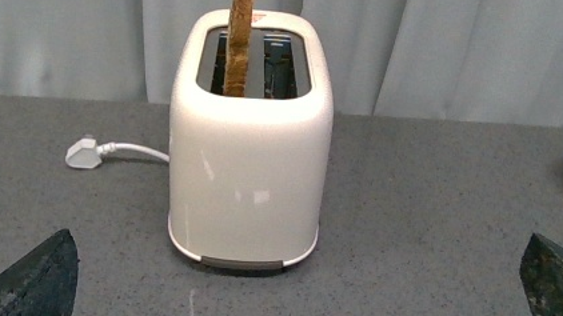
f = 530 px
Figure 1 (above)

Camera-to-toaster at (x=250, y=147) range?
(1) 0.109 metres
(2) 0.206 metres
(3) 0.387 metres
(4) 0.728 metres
3
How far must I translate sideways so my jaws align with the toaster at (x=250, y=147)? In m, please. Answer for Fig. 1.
Left by 0.007 metres
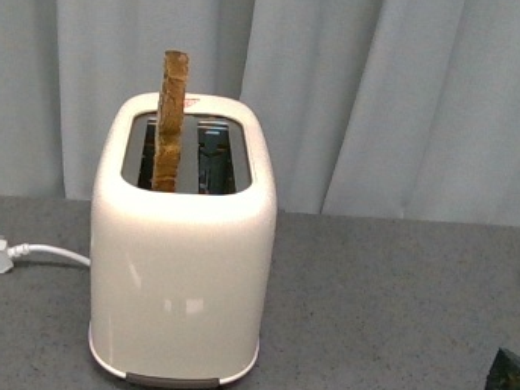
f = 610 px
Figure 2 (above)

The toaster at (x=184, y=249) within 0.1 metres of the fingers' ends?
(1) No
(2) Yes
1
